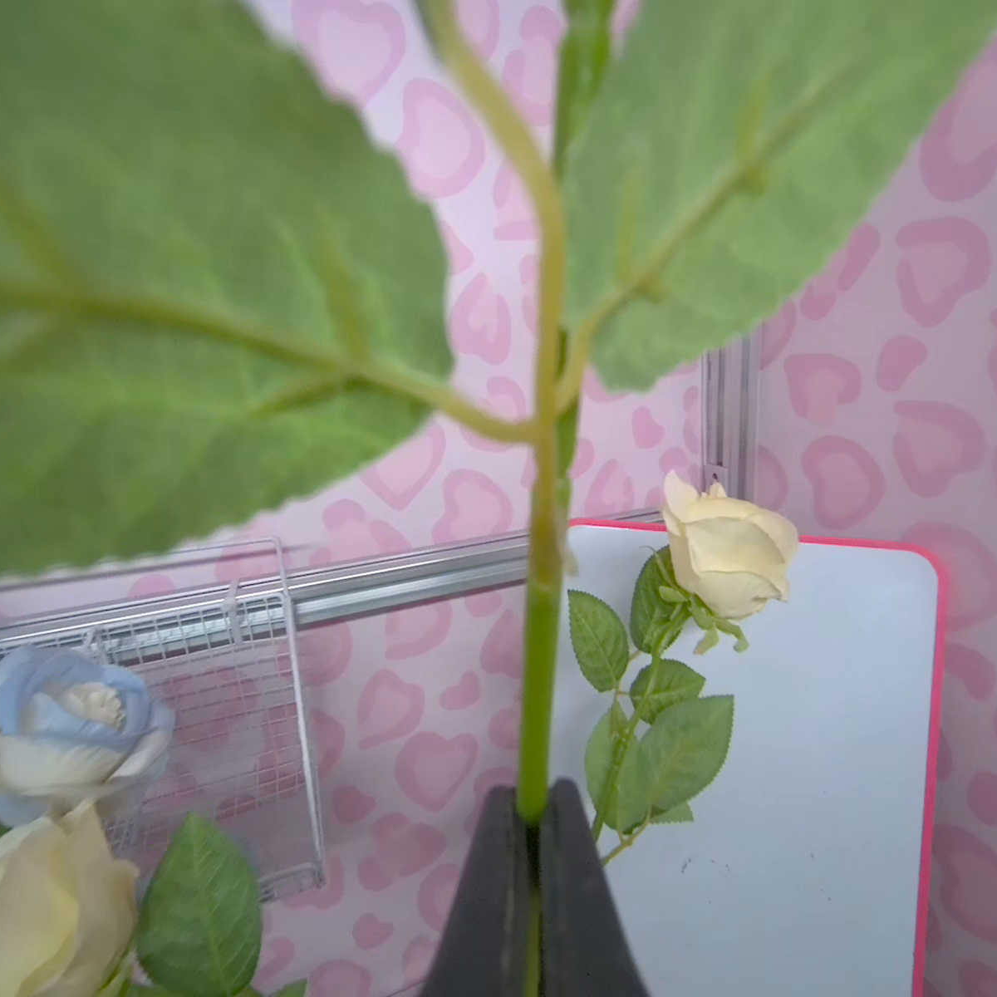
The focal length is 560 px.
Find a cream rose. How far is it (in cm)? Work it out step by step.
Position in the image: (734, 545)
Endpoints: (669, 538), (787, 567)
Size in pixels = √((787 − 669)² + (567 − 538)²) = 122 px
Physical size ≈ 6.2 cm
Depth = focal length × physical size ÷ size in pixels = 560 × 6.2 ÷ 122 = 28.5 cm
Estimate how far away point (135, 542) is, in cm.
6.0
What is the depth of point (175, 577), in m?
0.417
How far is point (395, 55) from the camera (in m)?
0.404
